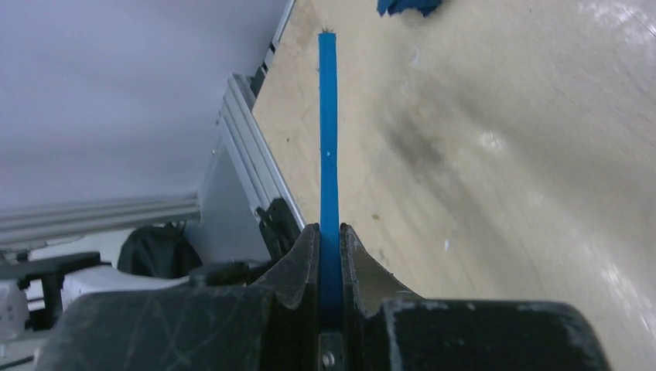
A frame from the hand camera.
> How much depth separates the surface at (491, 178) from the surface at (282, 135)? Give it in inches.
7.4
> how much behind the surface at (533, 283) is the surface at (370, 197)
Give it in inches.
3.9
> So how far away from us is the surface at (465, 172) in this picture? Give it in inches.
8.7
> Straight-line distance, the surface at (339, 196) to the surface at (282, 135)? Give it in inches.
4.7
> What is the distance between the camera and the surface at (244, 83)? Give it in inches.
18.6
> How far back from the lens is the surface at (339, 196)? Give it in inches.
12.9
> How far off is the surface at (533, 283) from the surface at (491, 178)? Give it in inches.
2.6
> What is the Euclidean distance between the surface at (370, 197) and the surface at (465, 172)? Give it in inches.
3.7
